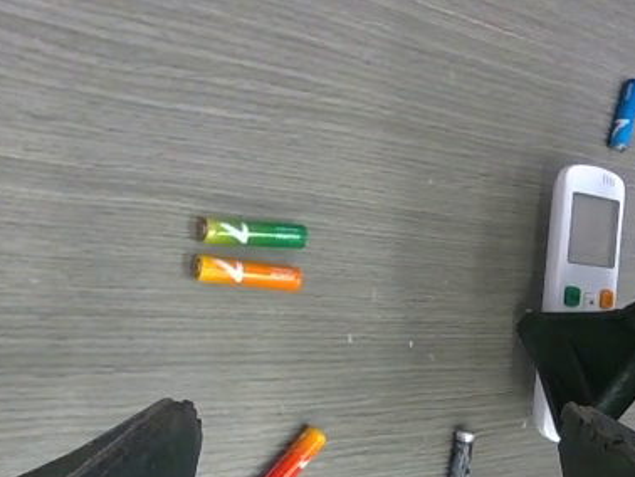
Q1. right shift needed to reach the white remote control at (587,199)? Write 1 for yes and 0 for no.
A1. 1

Q2. right shift needed to reach the orange battery at (210,267)? Write 1 for yes and 0 for no.
A2. 0

Q3. How far does the arm still need to advance before the fingertips are even with the white remote control at (587,199)?
A3. Approximately 19.7 centimeters

